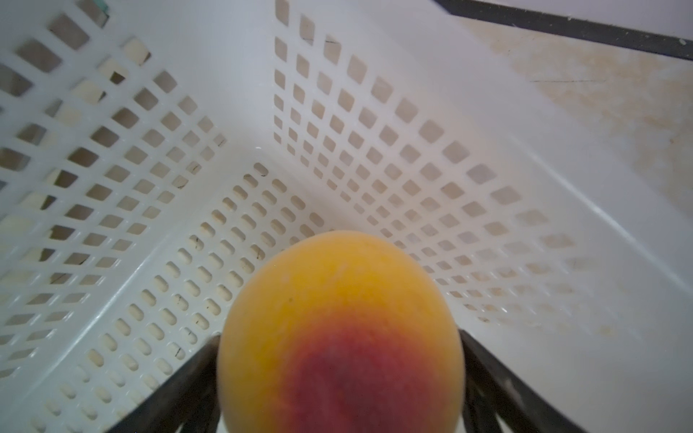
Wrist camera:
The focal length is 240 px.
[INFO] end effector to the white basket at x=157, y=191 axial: 5.5 cm
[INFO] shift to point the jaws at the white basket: left by 9.7 cm; up by 3.8 cm
